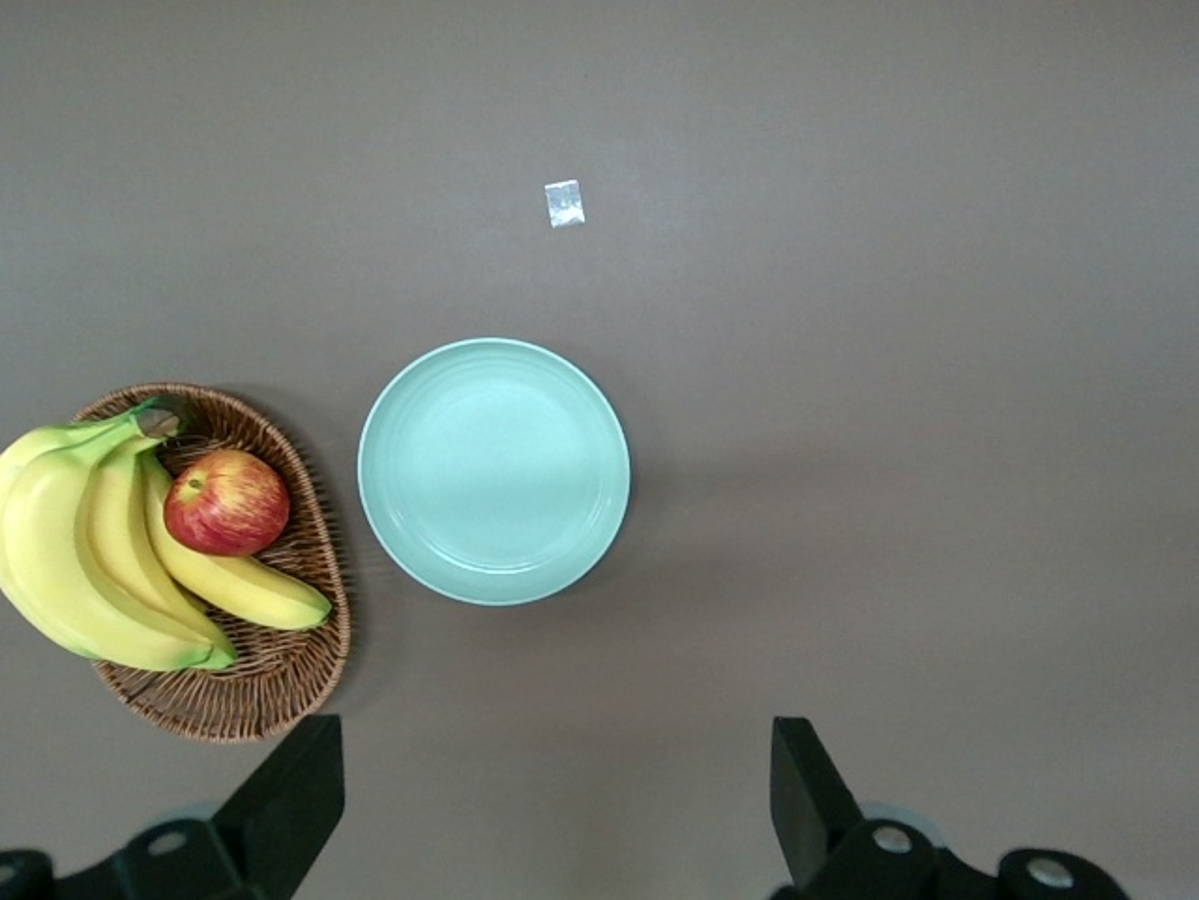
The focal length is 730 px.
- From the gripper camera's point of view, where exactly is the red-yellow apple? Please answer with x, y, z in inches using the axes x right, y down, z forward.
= [-9.8, 1.3, 18.8]
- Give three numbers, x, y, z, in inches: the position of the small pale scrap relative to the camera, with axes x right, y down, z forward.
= [-1.1, -7.3, 20.3]
